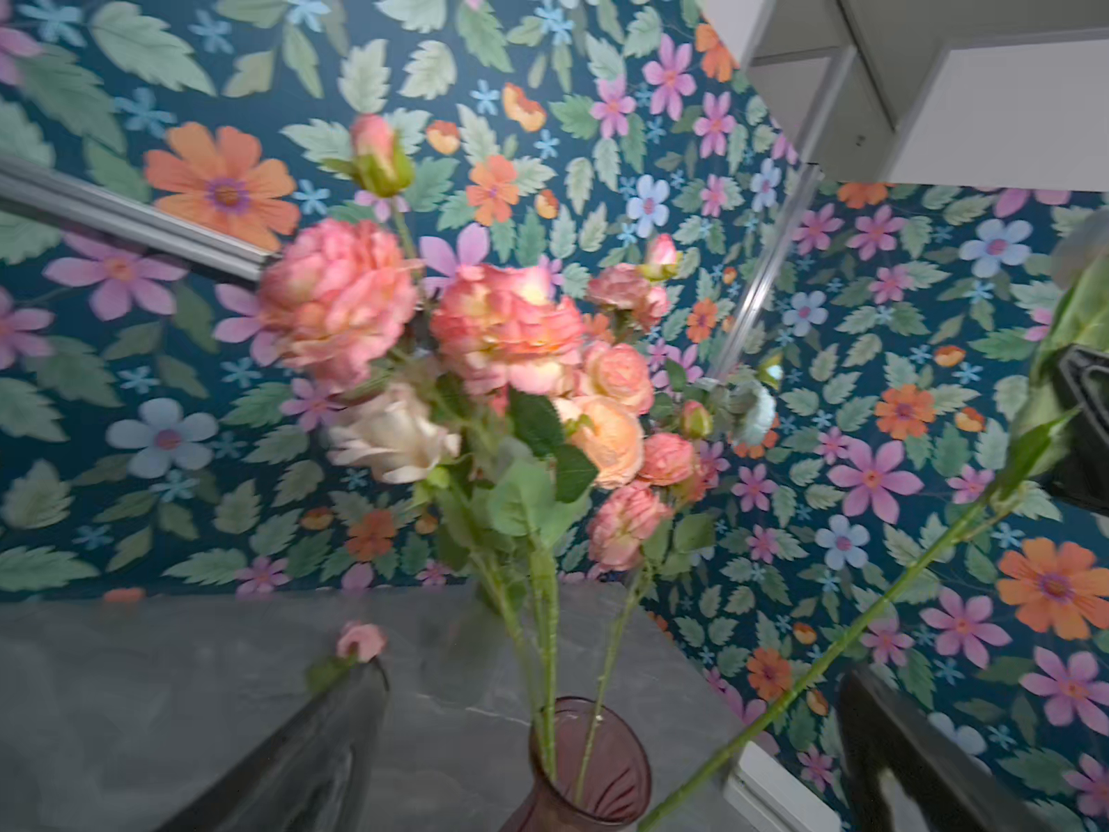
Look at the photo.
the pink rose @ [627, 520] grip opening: 1.7 inches
